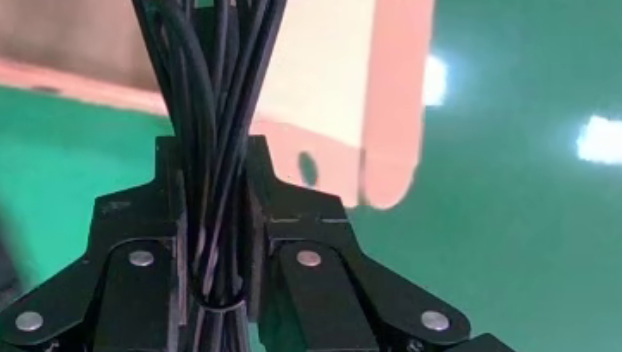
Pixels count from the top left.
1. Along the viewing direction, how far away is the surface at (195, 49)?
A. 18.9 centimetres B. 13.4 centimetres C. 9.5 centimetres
B. 13.4 centimetres
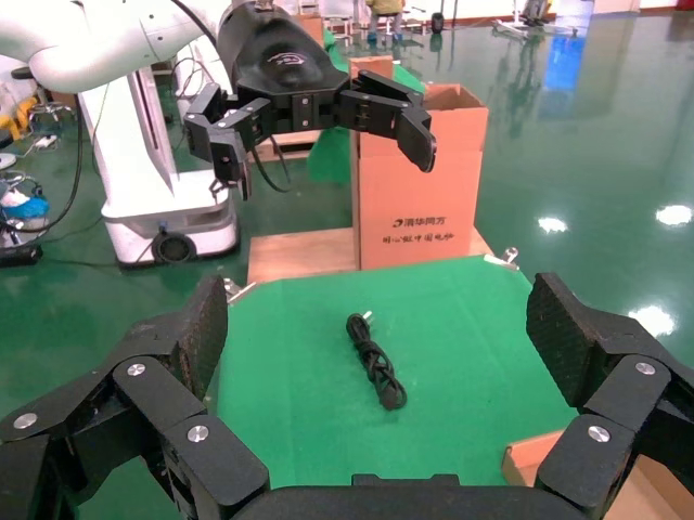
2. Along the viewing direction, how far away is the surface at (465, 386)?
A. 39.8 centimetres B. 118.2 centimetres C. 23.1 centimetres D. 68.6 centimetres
D. 68.6 centimetres
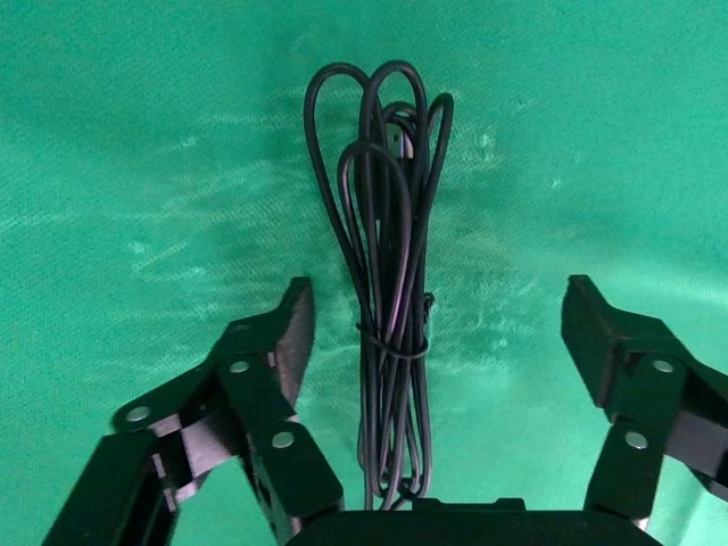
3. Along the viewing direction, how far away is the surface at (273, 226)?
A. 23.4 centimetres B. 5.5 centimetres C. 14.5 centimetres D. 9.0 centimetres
C. 14.5 centimetres
